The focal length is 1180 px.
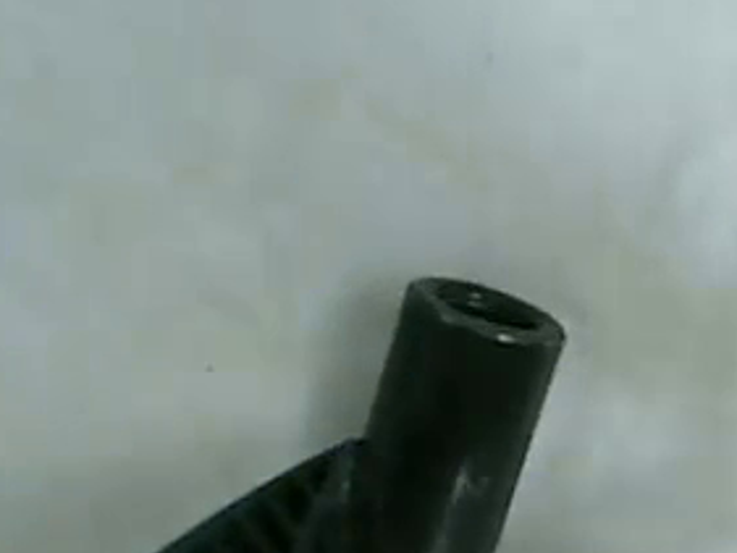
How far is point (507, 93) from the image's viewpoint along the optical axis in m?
0.15

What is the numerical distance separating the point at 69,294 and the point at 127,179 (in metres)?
0.02

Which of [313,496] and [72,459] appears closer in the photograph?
[313,496]

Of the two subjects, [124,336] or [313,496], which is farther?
[124,336]

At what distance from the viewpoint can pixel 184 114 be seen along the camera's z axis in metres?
0.16

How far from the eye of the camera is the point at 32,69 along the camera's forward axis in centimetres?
16.1

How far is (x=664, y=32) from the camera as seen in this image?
149 mm

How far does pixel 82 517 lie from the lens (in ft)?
0.57

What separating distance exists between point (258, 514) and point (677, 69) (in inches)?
3.05

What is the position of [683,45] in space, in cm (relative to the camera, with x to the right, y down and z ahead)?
(4.0, -2.9, 14.9)

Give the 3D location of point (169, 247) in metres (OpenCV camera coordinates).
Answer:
(-0.027, -0.004, 0.164)

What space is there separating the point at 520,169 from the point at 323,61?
0.096 ft

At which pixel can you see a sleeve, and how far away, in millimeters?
(465, 449), 130 millimeters

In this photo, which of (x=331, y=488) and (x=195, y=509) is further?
(x=195, y=509)

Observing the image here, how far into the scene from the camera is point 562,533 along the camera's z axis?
16.6 centimetres

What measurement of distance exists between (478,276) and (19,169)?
6.4cm

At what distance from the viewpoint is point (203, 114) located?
0.523ft

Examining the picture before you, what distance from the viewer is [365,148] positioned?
0.516 feet
